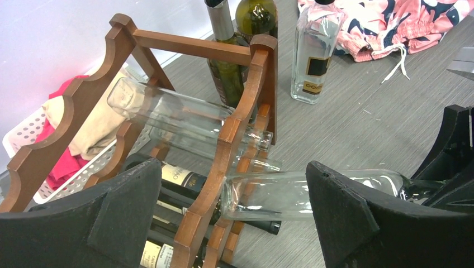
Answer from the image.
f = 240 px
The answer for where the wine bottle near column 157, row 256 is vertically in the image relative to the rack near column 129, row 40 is down.
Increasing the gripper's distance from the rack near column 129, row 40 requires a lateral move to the right.
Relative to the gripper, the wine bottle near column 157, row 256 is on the left.
